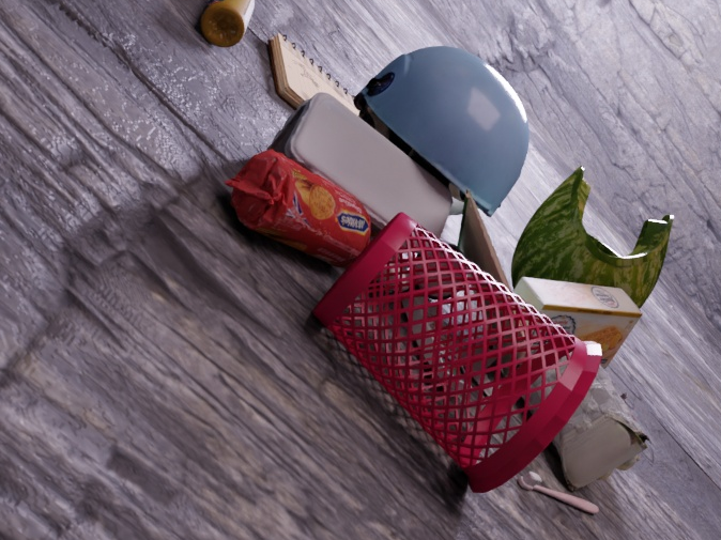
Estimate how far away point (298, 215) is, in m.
0.925
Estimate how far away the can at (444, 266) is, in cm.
118.9
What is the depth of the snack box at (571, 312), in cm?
132.1
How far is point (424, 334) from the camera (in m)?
1.076
